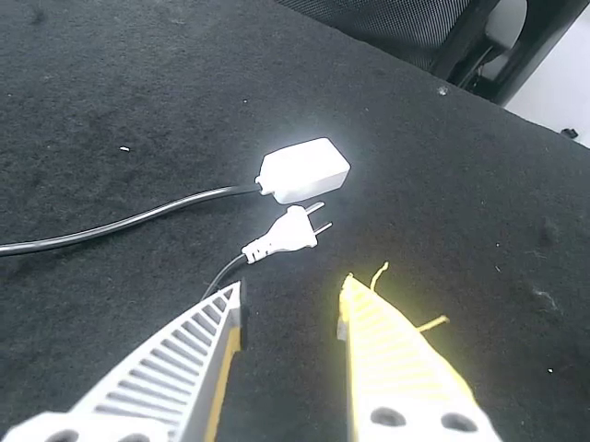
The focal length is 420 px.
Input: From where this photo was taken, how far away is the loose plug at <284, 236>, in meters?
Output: Maybe 0.216 m.
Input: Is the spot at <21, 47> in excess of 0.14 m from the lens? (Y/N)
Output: Y
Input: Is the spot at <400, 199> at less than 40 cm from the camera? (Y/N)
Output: Y
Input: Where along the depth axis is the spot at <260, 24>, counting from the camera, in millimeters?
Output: Looks like 348 mm.
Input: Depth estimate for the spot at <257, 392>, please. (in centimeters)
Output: I'd estimate 18.0 cm.
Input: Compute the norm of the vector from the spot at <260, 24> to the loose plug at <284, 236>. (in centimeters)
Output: The distance is about 21.5 cm.
